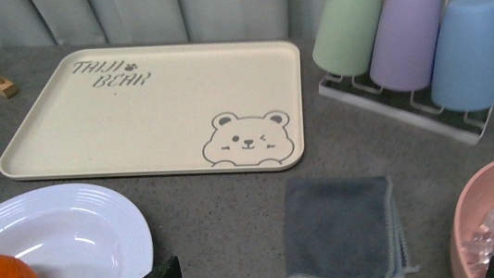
### How far are you from the plate near <81, 234>? Measure from the fingertips. Answer in cm.
37.8 centimeters

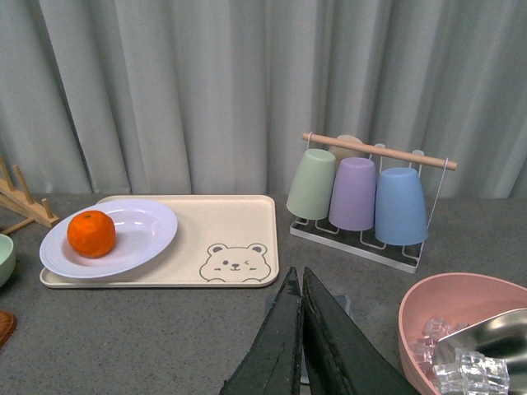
### How far are you from the pink bowl near <471, 298>? Measure from the fingertips. Answer in cm.
39.9 centimeters

